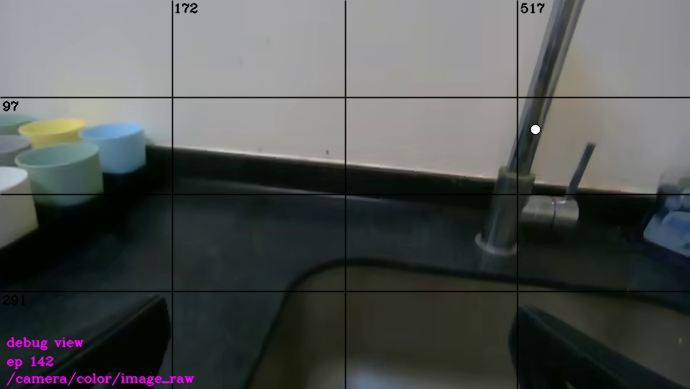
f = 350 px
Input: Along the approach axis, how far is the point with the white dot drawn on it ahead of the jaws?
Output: To be level with the point with the white dot drawn on it, the gripper must still advance 27.5 cm.
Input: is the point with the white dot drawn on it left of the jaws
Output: no
